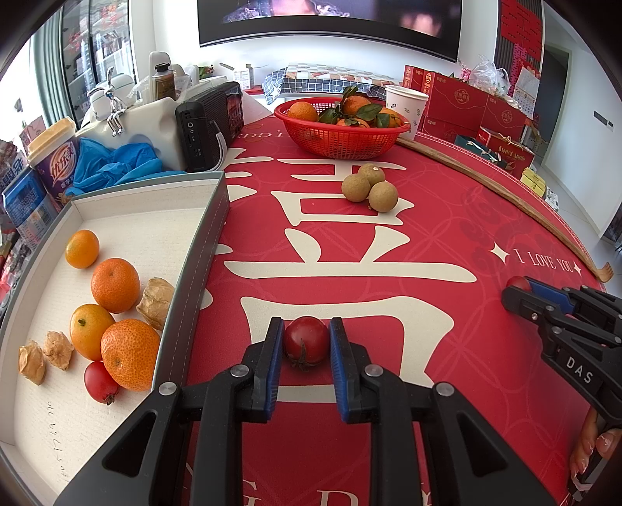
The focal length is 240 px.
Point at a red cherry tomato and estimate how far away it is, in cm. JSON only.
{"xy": [305, 336], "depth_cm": 10.6}
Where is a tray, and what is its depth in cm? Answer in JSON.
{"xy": [165, 225], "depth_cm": 17.9}
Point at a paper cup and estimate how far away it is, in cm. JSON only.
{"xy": [404, 101], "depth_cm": 26.6}
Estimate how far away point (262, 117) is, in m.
0.37
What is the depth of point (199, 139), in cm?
20.5
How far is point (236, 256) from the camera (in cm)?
16.3
